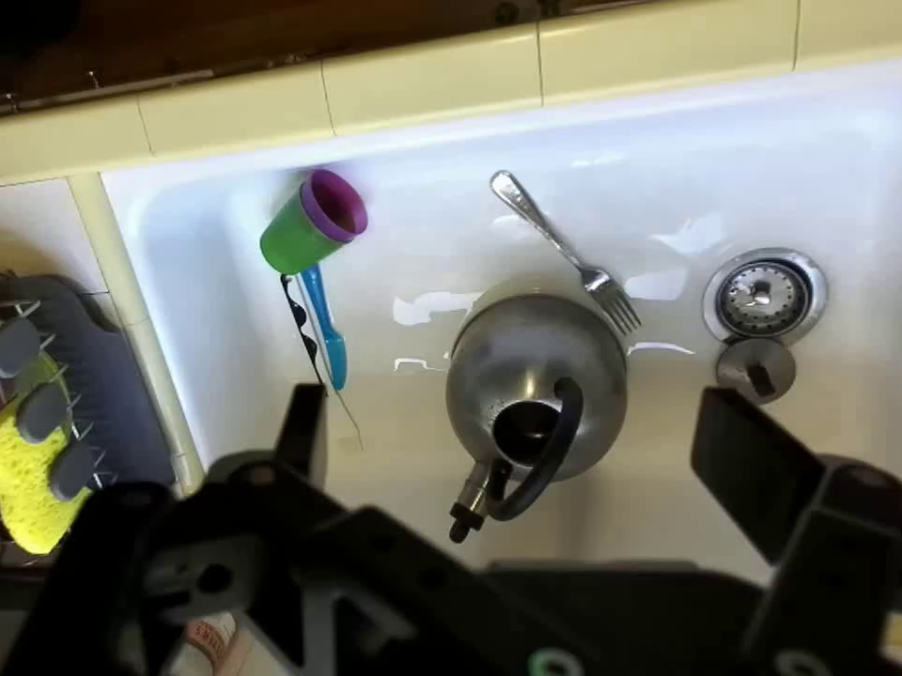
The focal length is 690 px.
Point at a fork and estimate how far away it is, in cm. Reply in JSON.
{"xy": [549, 230], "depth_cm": 69.2}
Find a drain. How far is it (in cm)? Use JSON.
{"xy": [763, 296], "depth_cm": 67.5}
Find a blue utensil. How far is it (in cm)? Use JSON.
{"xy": [327, 330], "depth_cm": 80.6}
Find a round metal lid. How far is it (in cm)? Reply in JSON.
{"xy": [755, 369], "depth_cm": 68.8}
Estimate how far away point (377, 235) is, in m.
0.74
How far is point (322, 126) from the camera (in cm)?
52.5
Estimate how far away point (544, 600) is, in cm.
9.0
